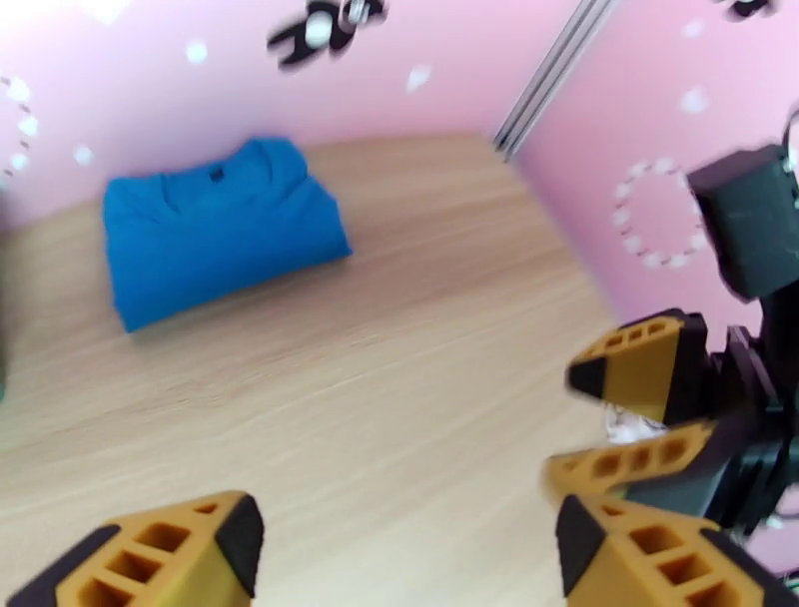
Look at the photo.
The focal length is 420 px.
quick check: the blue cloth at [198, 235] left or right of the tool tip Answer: Easy: left.
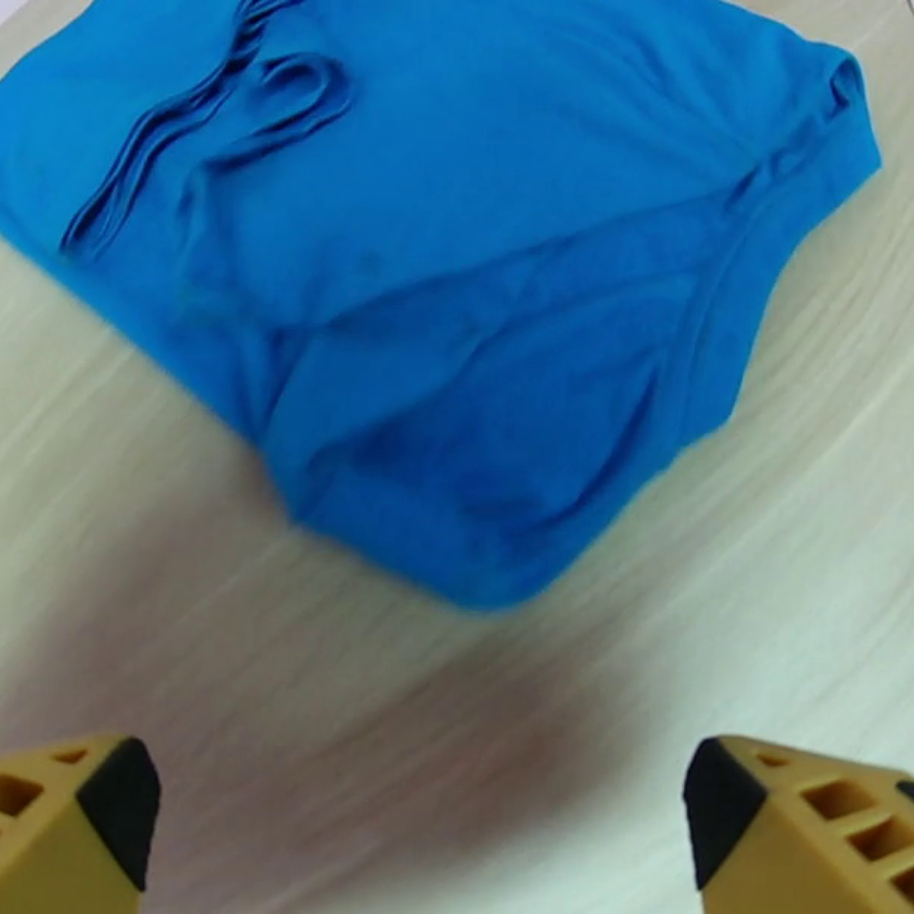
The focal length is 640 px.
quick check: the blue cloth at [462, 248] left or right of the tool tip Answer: Easy: right.
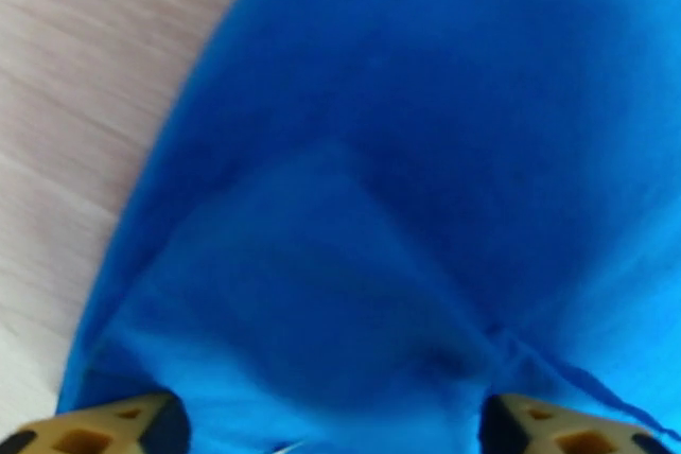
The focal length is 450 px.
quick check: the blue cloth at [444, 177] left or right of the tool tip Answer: Easy: right.
